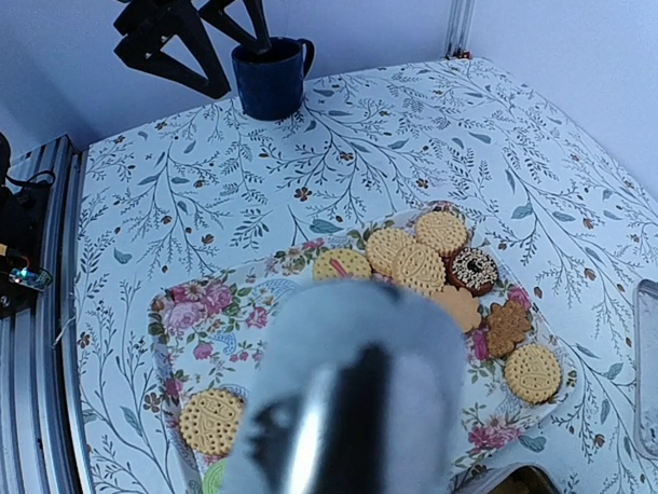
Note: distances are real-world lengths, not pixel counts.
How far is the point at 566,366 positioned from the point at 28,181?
0.63 meters

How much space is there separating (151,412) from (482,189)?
1.248 ft

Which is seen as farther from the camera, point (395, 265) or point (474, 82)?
point (474, 82)

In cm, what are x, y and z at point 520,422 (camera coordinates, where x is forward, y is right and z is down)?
(21.9, 13.8, 12.5)

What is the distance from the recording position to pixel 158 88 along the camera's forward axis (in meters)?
0.48

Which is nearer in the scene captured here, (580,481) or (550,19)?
(580,481)

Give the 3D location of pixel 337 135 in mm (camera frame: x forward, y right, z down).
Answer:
(429, 10, -134)

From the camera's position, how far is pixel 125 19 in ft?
0.65

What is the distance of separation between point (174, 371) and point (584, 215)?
44.5 cm

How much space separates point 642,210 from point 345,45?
1.729ft

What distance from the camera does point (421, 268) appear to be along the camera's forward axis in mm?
287

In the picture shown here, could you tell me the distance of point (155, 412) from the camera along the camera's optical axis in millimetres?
234

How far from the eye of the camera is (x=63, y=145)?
1.468 ft

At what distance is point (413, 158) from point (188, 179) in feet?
0.84

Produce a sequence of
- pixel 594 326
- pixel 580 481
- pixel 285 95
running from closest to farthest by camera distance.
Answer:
pixel 580 481
pixel 594 326
pixel 285 95

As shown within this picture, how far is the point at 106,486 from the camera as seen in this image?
0.20 metres

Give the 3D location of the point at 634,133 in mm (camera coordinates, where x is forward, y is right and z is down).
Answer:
(382, 438, -163)

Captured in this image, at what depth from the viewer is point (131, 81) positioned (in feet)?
1.50

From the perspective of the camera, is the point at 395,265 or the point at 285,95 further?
the point at 285,95

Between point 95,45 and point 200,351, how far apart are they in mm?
447

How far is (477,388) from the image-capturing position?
24.4cm

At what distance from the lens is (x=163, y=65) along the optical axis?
22.4cm

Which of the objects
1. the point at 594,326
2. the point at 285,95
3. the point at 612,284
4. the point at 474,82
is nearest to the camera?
the point at 594,326
